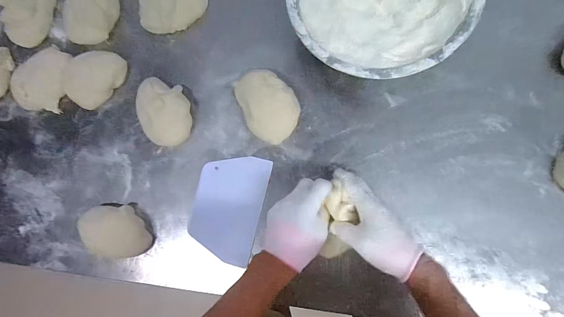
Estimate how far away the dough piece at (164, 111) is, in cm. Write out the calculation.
Edges: (158, 78), (158, 145)
True span ≈ 12.4 cm
Span in pixels = 145 − 78 = 67 px
Focal length ≈ 310 px
Depth = focal length × true span ÷ span in pixels = 310 × 12.4 ÷ 67 = 57.4 cm
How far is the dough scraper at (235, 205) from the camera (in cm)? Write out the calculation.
Edges: (250, 156), (224, 262)
True span ≈ 19.5 cm
Span in pixels = √((250 − 224)² + (262 − 156)²) = 109 px
Depth = focal length × true span ÷ span in pixels = 310 × 19.5 ÷ 109 = 55.5 cm
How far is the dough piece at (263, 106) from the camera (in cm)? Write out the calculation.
Edges: (250, 70), (284, 139)
True span ≈ 13.7 cm
Span in pixels = √((284 − 250)² + (139 − 70)²) = 77 px
Depth = focal length × true span ÷ span in pixels = 310 × 13.7 ÷ 77 = 55.2 cm
